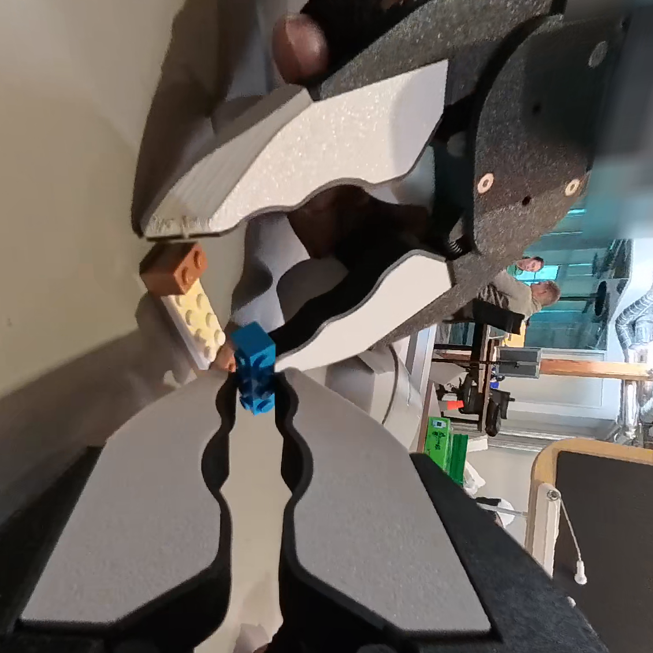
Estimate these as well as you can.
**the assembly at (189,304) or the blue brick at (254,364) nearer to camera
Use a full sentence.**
When the assembly at (189,304) and the blue brick at (254,364) are compared by distance to the camera, the closer is the blue brick.

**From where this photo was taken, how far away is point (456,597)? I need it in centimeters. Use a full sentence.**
From the lens, point (456,597) is about 6.6 cm away.

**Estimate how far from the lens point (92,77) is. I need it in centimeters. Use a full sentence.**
Point (92,77) is at a depth of 11.9 cm.

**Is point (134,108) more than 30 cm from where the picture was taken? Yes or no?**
no

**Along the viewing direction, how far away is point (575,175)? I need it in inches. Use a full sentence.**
In this image, the depth of point (575,175) is roughly 7.4 in.

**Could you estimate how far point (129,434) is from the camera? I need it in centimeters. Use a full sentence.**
Measured from the camera, point (129,434) is 9.1 cm away.

